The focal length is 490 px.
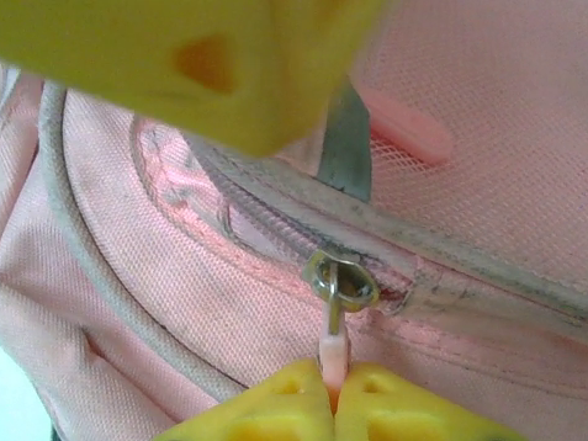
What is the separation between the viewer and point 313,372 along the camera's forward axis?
85mm

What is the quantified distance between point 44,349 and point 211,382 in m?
0.043

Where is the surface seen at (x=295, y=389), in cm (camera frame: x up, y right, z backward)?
(-2.8, 0.0, -8.1)

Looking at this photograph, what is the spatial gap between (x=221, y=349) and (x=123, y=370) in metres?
0.030

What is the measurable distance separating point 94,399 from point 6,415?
85 mm

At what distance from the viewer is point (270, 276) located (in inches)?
4.14

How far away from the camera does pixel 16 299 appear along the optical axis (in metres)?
0.120

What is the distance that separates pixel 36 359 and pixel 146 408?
2.8 cm

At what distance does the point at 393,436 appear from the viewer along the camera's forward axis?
7.1cm

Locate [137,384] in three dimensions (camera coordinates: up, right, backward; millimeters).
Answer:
(-40, -38, -120)

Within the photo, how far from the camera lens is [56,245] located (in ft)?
0.406

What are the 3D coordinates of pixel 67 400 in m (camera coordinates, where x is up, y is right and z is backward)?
(-0.042, -0.053, -0.116)

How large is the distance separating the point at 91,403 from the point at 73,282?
0.095ft

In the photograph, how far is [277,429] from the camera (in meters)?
0.072

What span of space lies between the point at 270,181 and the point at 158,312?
0.047 meters

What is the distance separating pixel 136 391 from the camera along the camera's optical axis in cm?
11.9

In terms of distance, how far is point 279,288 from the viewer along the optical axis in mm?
105

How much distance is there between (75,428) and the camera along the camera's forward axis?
11.6cm
